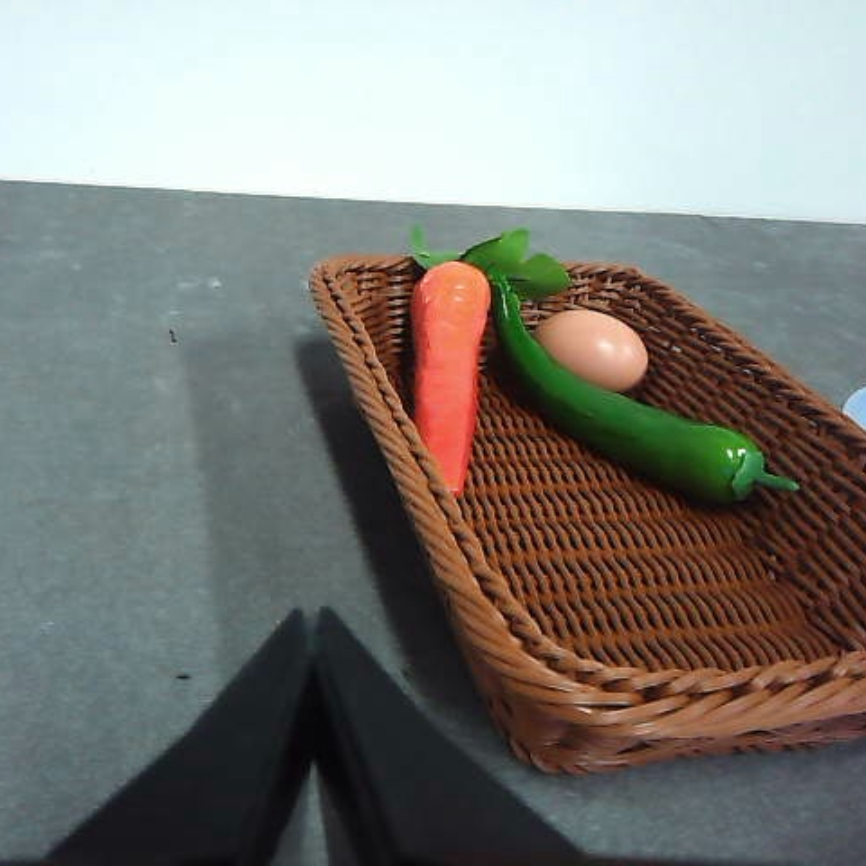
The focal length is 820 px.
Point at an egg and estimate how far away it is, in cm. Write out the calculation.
Pixel: (592, 347)
Endpoints: (551, 318), (643, 376)
Size in the image = √((643 − 551)² + (376 − 318)²) = 109 px
Actual size ≈ 5.4 cm
Distance = focal length × actual size ÷ size in the image = 820 × 5.4 ÷ 109 = 40.6 cm
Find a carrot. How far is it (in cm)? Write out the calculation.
Pixel: (450, 365)
Endpoints: (415, 378), (479, 378)
Size in the image = 479 − 415 = 64 px
Actual size ≈ 2.9 cm
Distance = focal length × actual size ÷ size in the image = 820 × 2.9 ÷ 64 = 37.2 cm
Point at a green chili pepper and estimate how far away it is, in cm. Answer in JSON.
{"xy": [614, 421], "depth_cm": 37.2}
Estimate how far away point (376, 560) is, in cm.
32.3
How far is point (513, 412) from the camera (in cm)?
41.2
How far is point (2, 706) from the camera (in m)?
0.250
